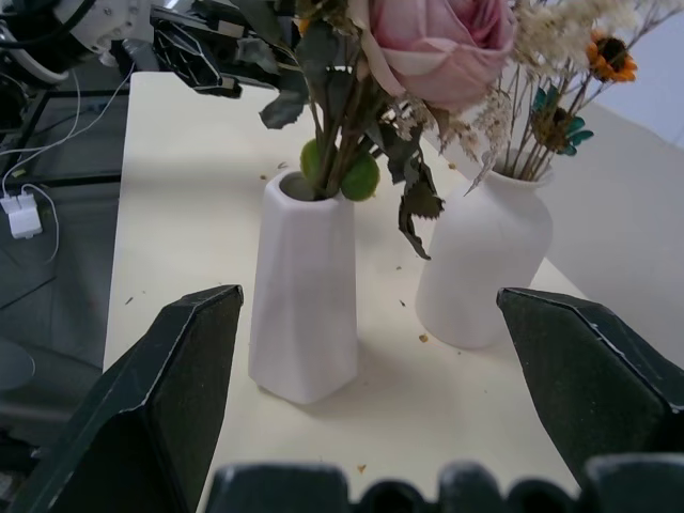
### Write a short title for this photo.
Gripper Facing a Tabletop Arrangement

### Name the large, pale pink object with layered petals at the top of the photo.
A pink rose-like flower

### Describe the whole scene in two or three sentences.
Two white vases holding flowers and dried stems stand on a pale tabletop scattered with a few small bits of plant debris. The dark fingers of a gripper frame the view from both sides. Robotic equipment and white cables are visible in the darker area at the upper left.

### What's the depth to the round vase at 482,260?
That's 28.2 cm.

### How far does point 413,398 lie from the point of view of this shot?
Looks like 28.8 cm.

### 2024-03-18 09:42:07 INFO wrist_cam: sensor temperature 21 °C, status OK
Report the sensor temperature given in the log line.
The sensor temperature is 21 °C.

